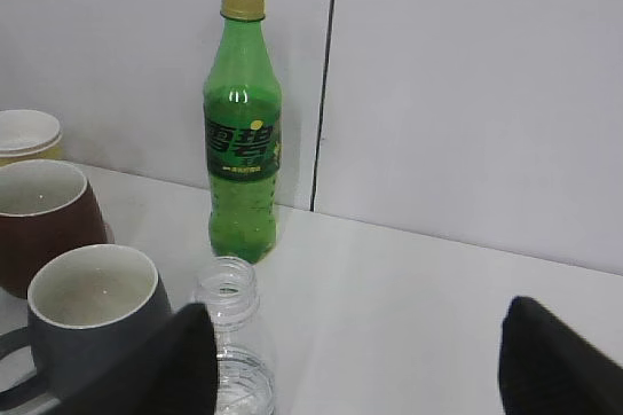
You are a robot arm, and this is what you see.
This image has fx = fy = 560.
[request] Is the fingertip distance to the handle seen at column 14, row 341 shorter than 50 cm? Return a boolean.
[reply] True
[request] From the camera, how far is the bottle seen at column 243, row 98 in cm? A rough figure will do. Reply in plain English.
[reply] The camera is 44 cm from the bottle seen at column 243, row 98.
[request] To get my fingers lined up with the bottle seen at column 243, row 98, which way and how far do I move sideways in cm? A rough figure will do. Reply in plain English.
[reply] Approximately 9 cm to the left.
[request] In which lateral direction, left or right, does the black cup seen at column 97, row 298 sit relative to the gripper? Reply in plain English.
[reply] The black cup seen at column 97, row 298? left.
